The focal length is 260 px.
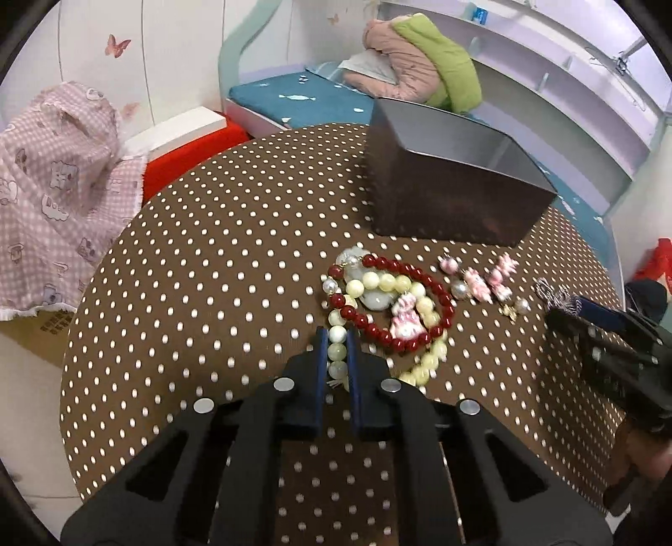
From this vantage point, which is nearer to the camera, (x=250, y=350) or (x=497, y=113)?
(x=250, y=350)

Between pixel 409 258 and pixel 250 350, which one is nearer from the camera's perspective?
pixel 250 350

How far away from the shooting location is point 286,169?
207mm

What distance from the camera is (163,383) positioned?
0.10 meters

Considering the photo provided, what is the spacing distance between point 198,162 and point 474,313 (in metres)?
1.12

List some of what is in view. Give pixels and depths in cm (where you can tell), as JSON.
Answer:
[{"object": "open dark grey rectangular box", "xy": [453, 185], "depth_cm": 13.9}, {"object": "pink checked cloth", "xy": [55, 185]}]

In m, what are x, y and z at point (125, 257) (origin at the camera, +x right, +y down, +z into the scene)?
(-0.152, -0.009, 0.140)

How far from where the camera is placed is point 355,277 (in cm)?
14.0

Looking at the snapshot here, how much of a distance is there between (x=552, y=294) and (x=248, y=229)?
0.26 m

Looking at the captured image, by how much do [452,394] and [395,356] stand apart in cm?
4.1

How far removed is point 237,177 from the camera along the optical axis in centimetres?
19.5

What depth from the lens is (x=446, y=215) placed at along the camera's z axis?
16.1 cm

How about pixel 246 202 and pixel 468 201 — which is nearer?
pixel 468 201

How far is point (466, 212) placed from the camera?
15.9cm

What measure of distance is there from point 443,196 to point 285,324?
0.12 m

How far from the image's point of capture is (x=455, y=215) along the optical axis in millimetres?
161

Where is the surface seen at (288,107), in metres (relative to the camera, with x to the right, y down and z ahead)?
(-0.198, -0.671, 0.901)

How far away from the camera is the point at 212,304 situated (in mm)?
133
